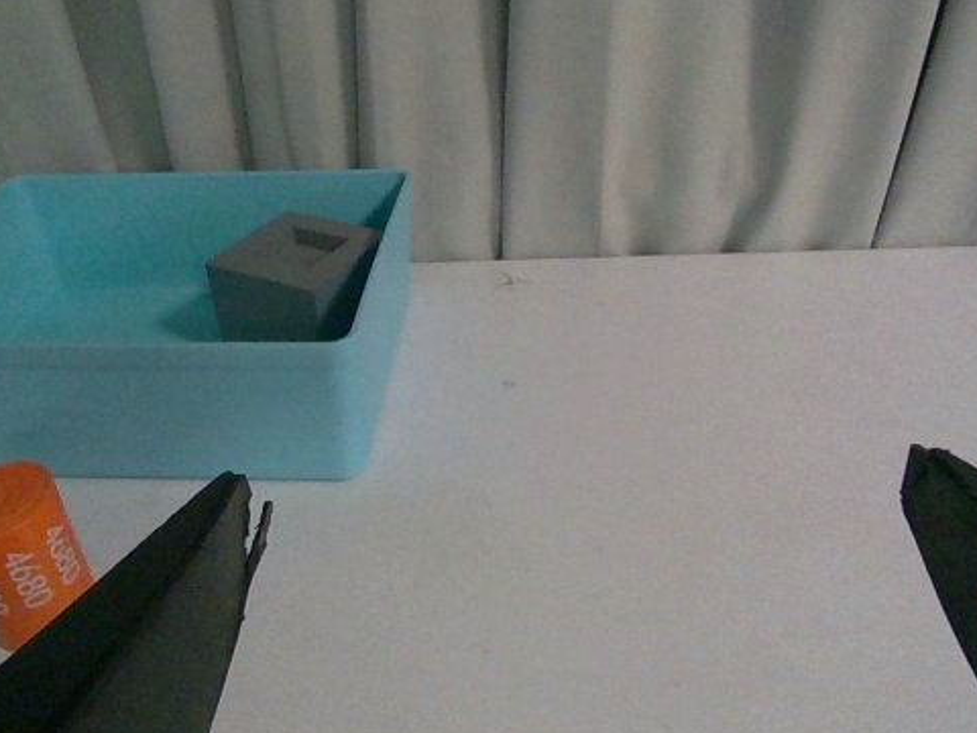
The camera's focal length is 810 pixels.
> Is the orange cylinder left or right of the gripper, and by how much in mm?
212 to the left
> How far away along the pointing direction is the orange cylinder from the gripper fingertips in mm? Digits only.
173
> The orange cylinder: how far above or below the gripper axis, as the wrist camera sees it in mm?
187 down
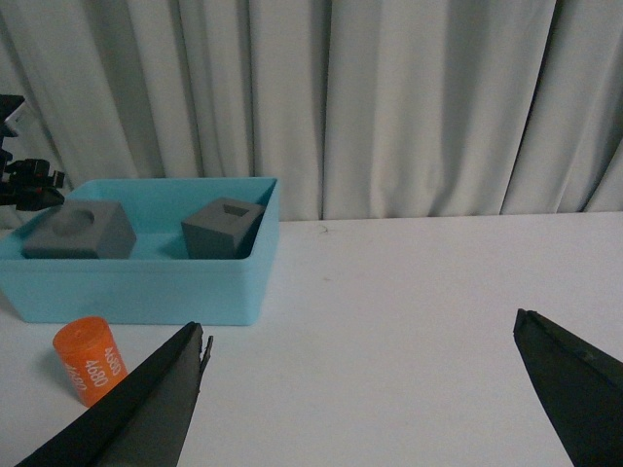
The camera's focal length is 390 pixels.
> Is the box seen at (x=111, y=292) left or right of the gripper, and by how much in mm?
242 to the left
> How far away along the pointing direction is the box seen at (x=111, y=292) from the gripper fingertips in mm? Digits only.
279
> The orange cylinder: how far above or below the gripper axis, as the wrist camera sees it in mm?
187 down
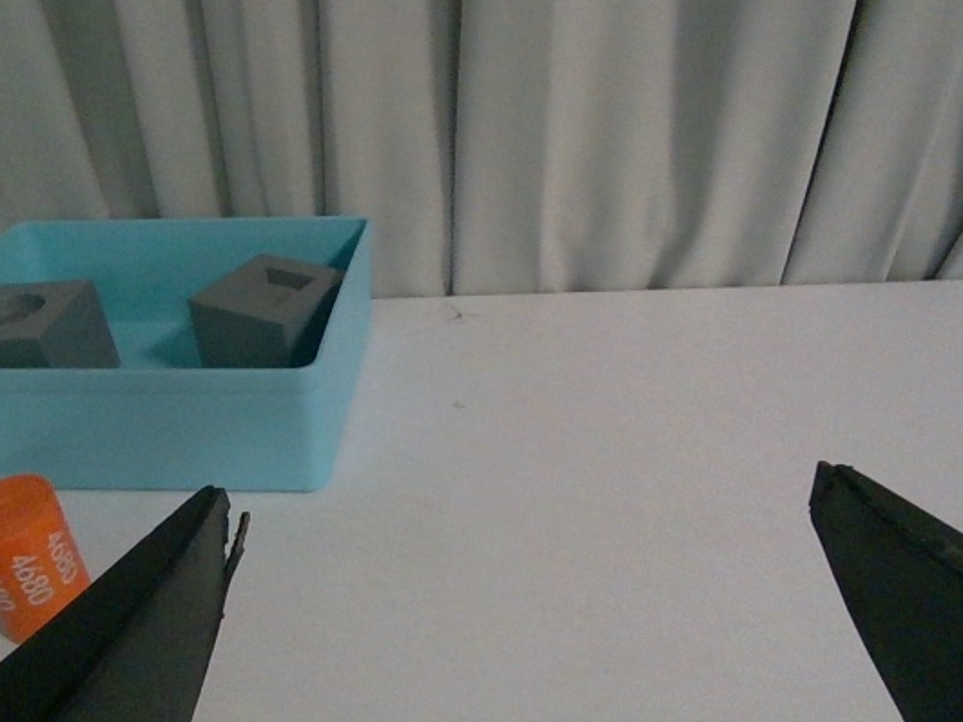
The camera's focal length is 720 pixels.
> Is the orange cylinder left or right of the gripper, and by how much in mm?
214 to the left
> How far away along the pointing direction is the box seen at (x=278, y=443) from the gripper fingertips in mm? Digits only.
278
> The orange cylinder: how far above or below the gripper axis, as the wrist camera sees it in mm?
189 down
